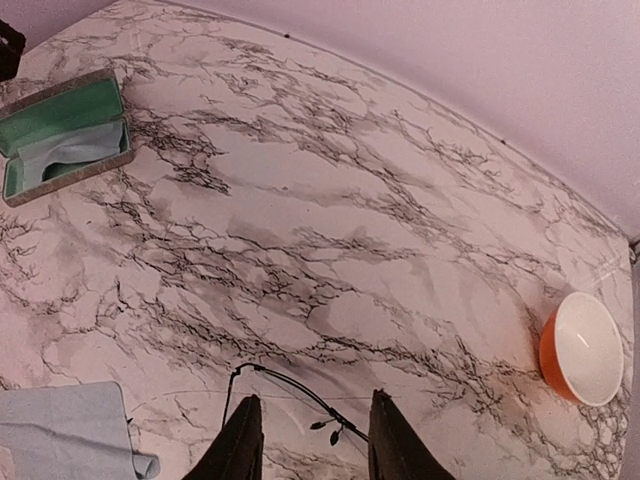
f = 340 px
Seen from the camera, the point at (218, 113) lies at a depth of 39 cm.
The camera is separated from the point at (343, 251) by 32 cm.
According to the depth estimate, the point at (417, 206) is 36 cm from the camera.
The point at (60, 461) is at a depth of 18 cm.
